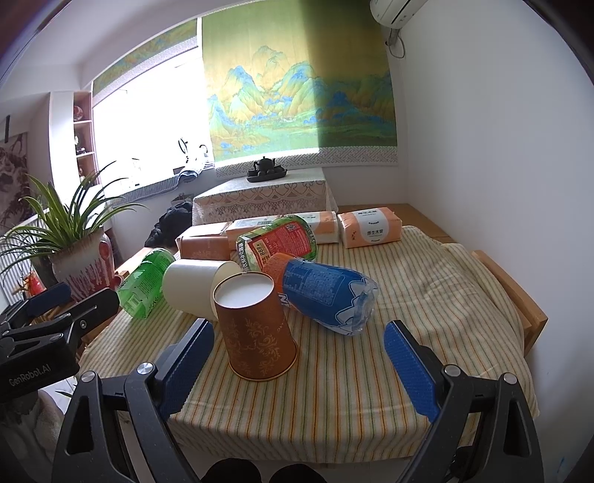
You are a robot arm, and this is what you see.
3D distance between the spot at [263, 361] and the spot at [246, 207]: 103.9 cm
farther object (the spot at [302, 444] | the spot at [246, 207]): The spot at [246, 207]
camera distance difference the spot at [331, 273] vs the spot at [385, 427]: 9.3 cm
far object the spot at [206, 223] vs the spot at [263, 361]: The spot at [206, 223]
